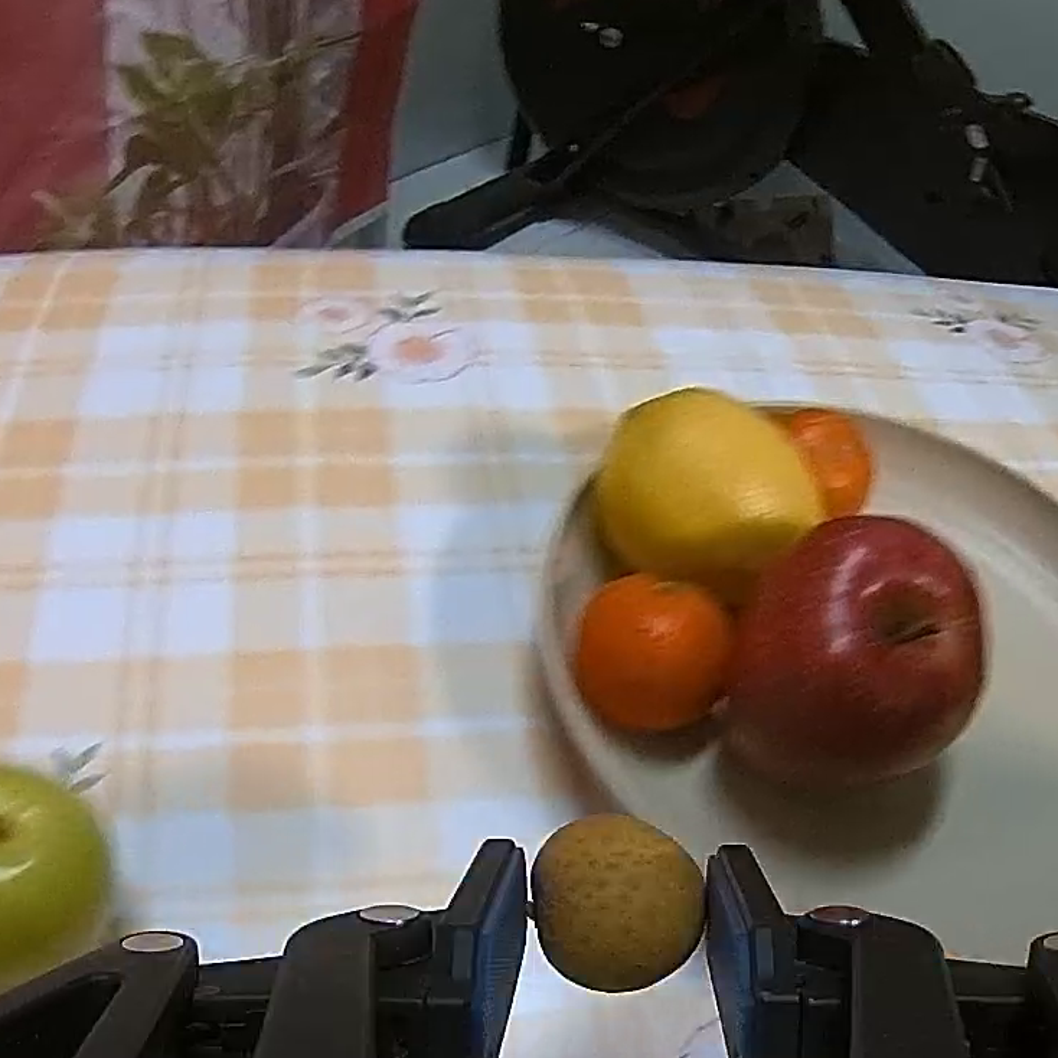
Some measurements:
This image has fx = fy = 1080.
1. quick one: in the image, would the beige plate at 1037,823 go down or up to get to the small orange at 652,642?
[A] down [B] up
[B] up
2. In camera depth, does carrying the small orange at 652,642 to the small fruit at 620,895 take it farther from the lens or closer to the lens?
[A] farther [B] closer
[B] closer
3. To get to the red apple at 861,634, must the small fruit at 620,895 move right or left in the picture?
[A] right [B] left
[A] right
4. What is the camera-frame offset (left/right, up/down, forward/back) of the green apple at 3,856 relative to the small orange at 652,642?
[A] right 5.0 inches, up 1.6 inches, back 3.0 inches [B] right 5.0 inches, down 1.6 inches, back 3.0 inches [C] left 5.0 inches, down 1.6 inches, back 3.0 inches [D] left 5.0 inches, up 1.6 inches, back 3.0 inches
[C] left 5.0 inches, down 1.6 inches, back 3.0 inches
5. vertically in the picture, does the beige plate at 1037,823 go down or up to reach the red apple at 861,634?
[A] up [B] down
[A] up
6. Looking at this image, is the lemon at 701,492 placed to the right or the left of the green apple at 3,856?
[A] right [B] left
[A] right
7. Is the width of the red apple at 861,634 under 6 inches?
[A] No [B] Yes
[B] Yes
